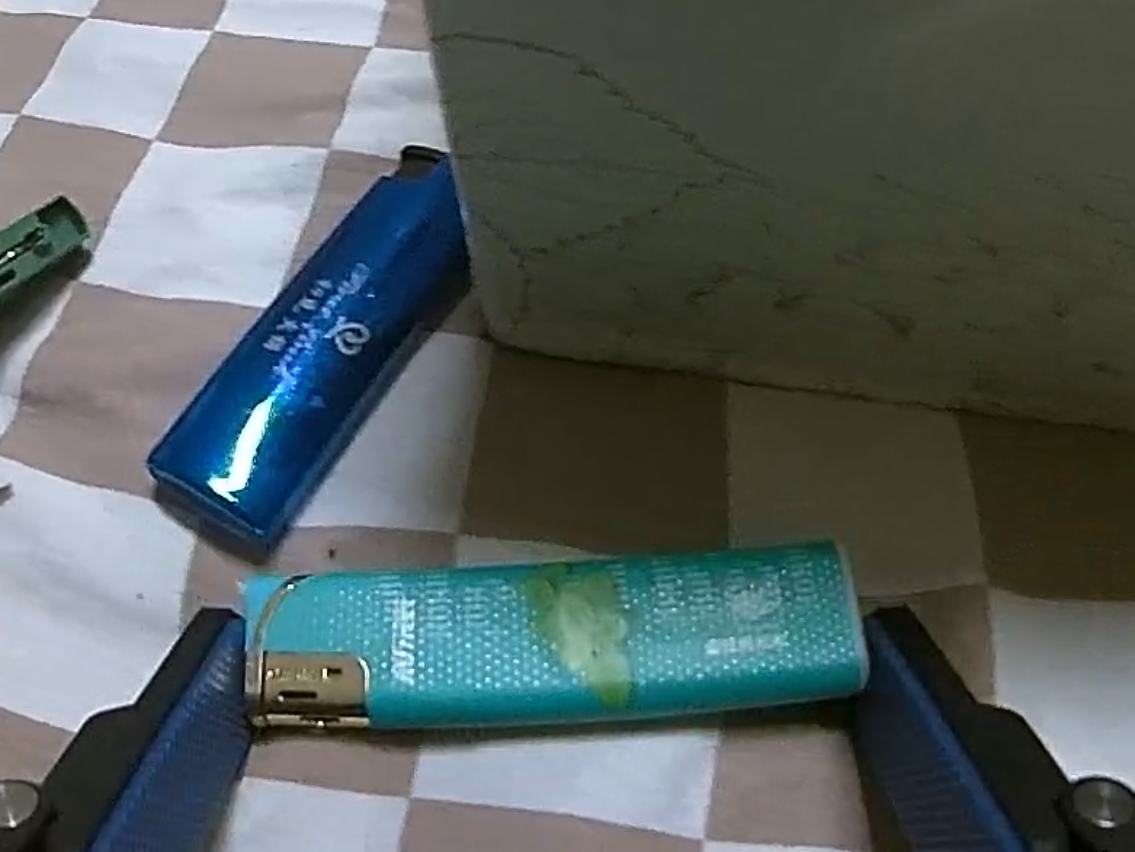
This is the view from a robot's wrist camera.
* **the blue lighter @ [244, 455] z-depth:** 12 cm
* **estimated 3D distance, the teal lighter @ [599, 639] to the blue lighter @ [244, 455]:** 6 cm
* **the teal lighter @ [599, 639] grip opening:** 2 cm
